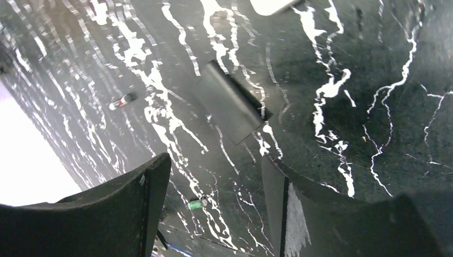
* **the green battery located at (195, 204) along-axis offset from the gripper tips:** 0.038 metres.
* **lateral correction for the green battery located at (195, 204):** Left: 0.032 metres.
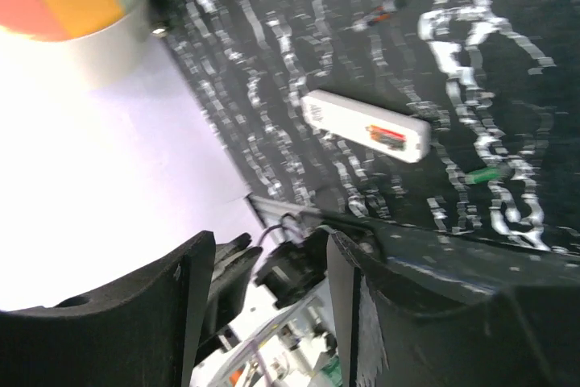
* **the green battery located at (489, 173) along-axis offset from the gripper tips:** 0.118 metres.
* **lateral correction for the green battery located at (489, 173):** Right: 0.180 metres.
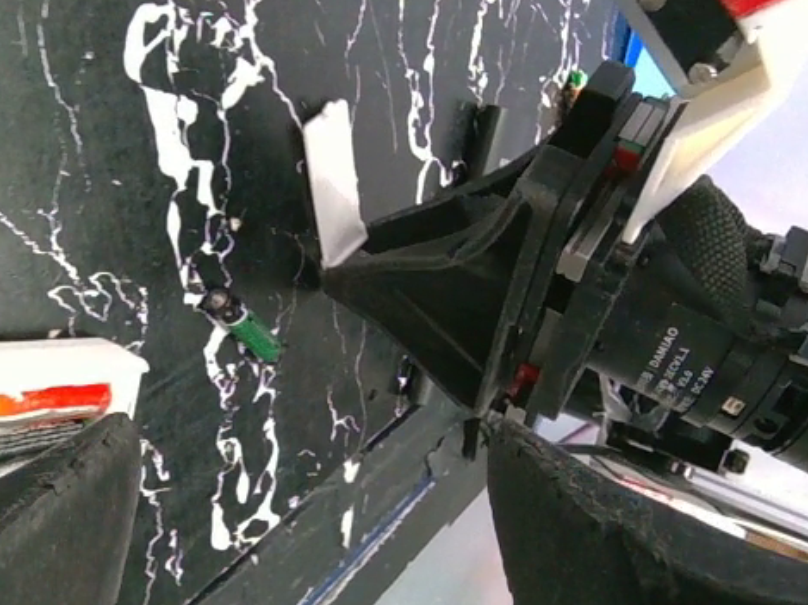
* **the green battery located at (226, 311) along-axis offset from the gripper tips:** 0.082 metres.
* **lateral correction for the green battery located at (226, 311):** Left: 0.029 metres.
